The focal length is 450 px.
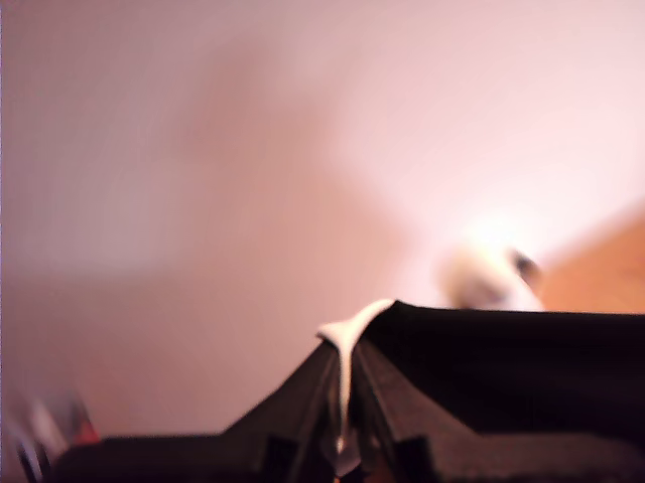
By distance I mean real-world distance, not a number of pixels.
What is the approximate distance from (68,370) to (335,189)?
377mm

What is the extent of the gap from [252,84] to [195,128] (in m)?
0.072

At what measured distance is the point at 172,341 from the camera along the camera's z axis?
564 millimetres

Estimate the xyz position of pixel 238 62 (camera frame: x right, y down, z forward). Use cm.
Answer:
(-9.2, -18.2, 44.2)

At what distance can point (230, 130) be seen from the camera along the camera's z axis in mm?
469

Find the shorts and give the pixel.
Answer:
(503,362)

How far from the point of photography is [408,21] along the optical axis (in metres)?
0.479

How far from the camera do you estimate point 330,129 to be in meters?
0.506

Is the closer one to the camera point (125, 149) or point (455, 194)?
point (125, 149)

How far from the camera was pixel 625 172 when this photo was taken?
705 millimetres

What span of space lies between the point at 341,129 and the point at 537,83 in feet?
0.862

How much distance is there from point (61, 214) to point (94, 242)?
40 millimetres

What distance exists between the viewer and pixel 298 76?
1.536ft

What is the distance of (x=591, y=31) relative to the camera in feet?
1.839

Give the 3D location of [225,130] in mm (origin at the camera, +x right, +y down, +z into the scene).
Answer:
(-111, -124, 468)

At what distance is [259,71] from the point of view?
1.484 feet
